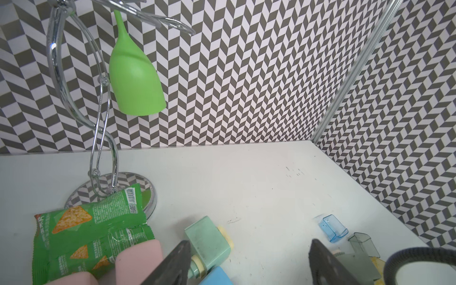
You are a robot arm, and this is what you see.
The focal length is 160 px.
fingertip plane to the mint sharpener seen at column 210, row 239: 5 inches.
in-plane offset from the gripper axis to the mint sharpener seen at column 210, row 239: 2 inches left, then 7 inches down.
